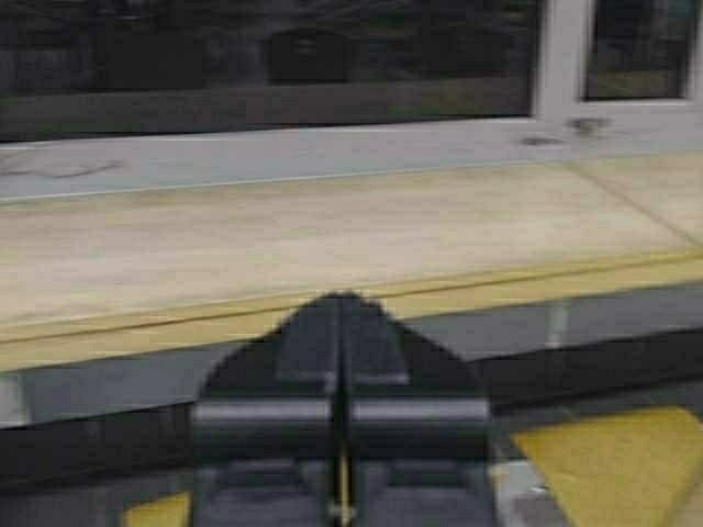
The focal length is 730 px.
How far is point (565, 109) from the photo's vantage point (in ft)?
6.748

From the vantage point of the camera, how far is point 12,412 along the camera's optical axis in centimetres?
169.0

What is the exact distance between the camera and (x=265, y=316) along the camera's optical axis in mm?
1290

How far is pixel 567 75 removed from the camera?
2033 mm

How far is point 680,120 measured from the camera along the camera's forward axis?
218.1 centimetres

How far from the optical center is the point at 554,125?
6.796 ft

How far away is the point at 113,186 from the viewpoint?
1735mm

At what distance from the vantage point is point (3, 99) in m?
1.663

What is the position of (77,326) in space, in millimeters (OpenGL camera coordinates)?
(-459, -71, -1212)

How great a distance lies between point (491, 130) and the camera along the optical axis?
2.040 meters
